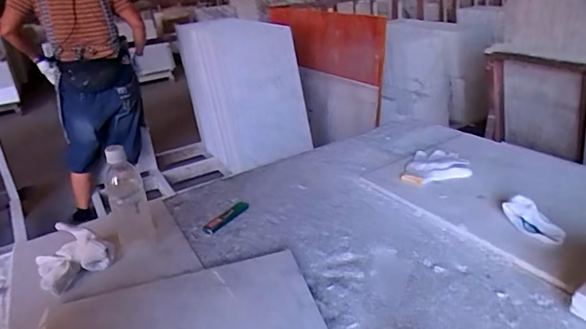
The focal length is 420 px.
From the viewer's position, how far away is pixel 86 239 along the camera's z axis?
0.747 metres

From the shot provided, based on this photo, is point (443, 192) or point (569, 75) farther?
point (569, 75)

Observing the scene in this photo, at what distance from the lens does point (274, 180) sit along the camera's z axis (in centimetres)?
109.7

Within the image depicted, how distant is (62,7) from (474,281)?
198.9cm

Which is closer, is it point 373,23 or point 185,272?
point 185,272

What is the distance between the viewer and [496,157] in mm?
1040

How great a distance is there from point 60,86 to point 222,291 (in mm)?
1787

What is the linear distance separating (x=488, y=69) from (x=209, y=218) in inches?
66.62

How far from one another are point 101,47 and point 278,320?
1855mm

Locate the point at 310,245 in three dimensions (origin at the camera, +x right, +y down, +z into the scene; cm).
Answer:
(3.2, 15.2, 79.9)

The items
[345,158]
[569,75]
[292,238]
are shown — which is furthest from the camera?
[569,75]

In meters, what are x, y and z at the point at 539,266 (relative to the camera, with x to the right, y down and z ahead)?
(0.392, 0.163, 0.673)

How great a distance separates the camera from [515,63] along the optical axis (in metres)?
1.761

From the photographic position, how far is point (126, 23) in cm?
216.8

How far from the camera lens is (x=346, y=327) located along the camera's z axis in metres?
0.611

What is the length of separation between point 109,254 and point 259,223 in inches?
11.45

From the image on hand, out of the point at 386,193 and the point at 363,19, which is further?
the point at 363,19

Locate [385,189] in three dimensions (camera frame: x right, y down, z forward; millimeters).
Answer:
(207, 56, 949)

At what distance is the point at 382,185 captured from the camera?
96.1 cm

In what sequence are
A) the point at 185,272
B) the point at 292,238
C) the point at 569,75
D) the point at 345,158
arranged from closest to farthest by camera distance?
the point at 185,272 → the point at 292,238 → the point at 345,158 → the point at 569,75

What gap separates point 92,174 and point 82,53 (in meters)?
0.692

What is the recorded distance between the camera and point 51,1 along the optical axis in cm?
183.8

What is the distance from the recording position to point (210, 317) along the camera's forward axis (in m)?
0.617
